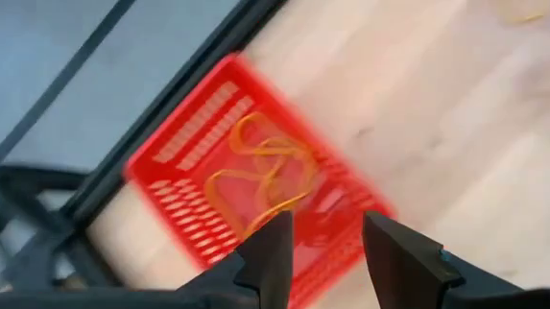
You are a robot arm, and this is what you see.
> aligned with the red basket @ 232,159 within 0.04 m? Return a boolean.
false
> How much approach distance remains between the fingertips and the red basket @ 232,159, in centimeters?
14.7 cm
